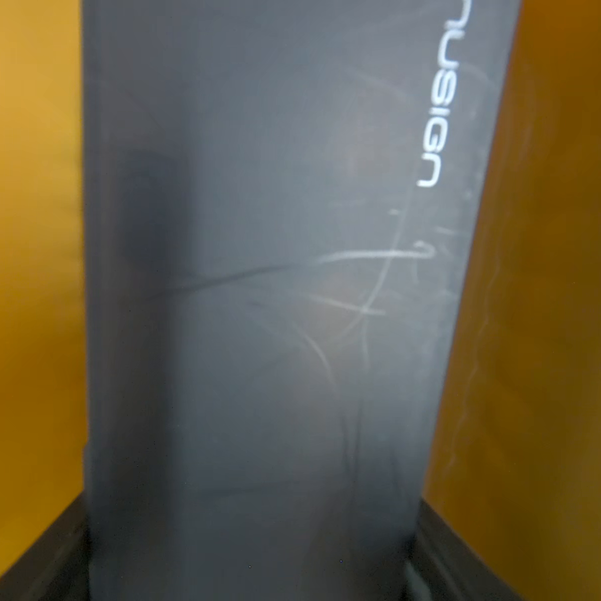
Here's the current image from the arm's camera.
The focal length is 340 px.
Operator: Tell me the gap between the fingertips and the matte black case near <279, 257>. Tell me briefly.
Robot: The matte black case near <279, 257> lies roughly 0.069 metres from the fingertips.
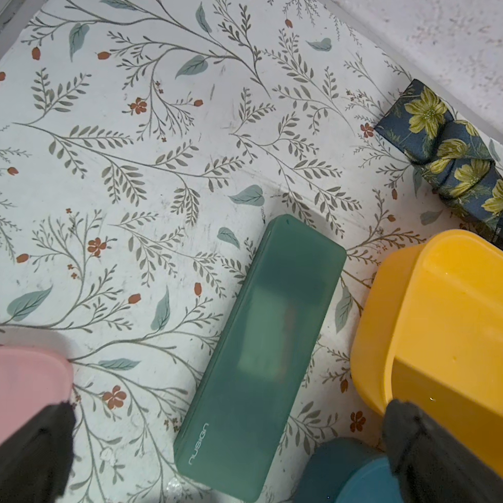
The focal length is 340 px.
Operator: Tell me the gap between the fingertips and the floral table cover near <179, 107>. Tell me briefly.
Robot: The floral table cover near <179, 107> lies roughly 0.253 metres from the fingertips.
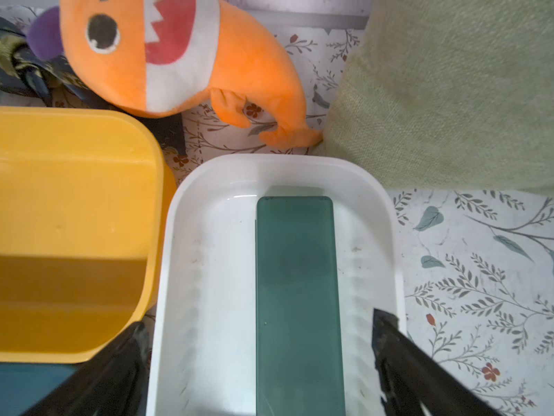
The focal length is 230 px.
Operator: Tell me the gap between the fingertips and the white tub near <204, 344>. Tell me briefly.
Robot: The white tub near <204, 344> lies roughly 0.141 metres from the fingertips.
